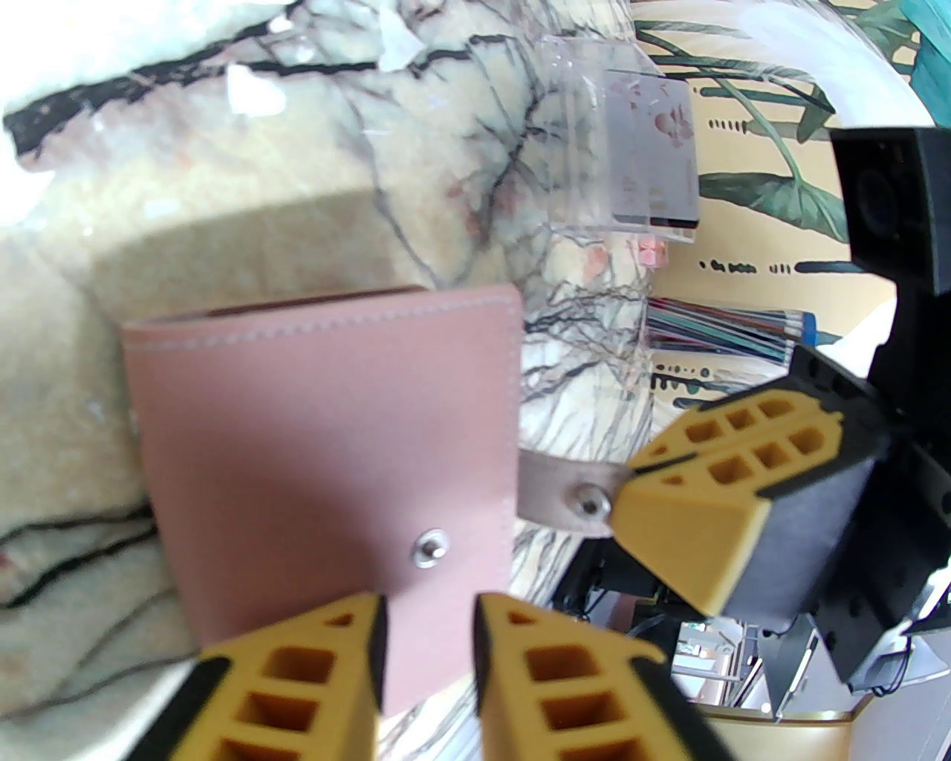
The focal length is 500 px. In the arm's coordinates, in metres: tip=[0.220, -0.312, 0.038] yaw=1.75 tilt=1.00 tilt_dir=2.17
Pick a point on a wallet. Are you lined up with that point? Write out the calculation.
Wallet: pixel (331, 447)
Spot straight below the gripper: (395, 591)
Gap right in the picture ≈ -0.012 m
Gap up in the picture ≈ 0.033 m
Picture right, in the arm's axes = (cos(yaw), sin(yaw)) = (cos(1.75), sin(1.75)) = (-0.178, 0.984)
Picture up, in the arm's axes = (-sin(yaw), cos(yaw)) = (-0.984, -0.178)
Move = gap right × picture right + gap up × picture up = -0.012 × (-0.178, 0.984) + 0.033 × (-0.984, -0.178) = (-0.030, -0.018) m
New position = tip + move = (0.220, -0.312) + (-0.030, -0.018) = (0.190, -0.330) m
Length of the move = √((-0.030)² + (-0.018)²) = 0.035 m
Lined up (within 0.02 m)? 0.035 ≥ 0.02, so no
